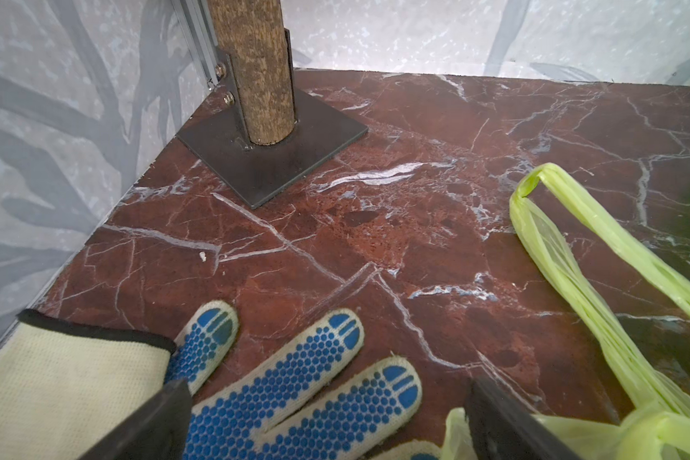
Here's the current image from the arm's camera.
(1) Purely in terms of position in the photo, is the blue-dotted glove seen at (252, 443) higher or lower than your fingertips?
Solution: lower
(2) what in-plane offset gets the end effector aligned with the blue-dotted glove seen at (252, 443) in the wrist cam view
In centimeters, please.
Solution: 3.6 cm to the left; 5.7 cm down
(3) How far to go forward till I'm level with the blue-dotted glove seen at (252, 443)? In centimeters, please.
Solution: 1.6 cm
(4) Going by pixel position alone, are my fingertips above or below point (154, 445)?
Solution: above
